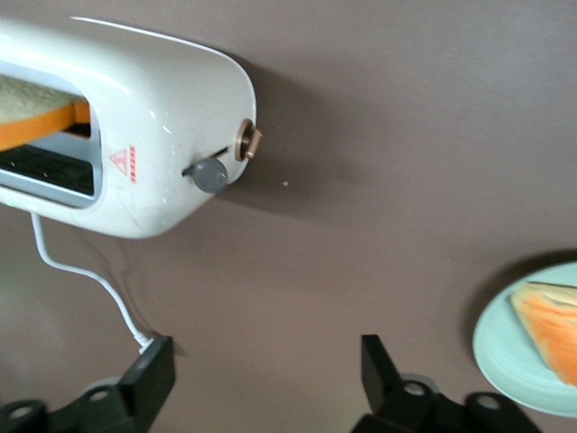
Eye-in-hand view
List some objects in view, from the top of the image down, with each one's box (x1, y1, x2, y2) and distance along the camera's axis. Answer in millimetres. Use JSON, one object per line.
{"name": "white toaster", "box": [0, 17, 261, 238], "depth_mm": 213}
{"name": "toy bread slice", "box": [0, 75, 90, 152], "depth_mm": 210}
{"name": "light green plate", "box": [473, 263, 577, 418], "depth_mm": 385}
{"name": "toy bread slice", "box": [511, 282, 577, 386], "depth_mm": 333}

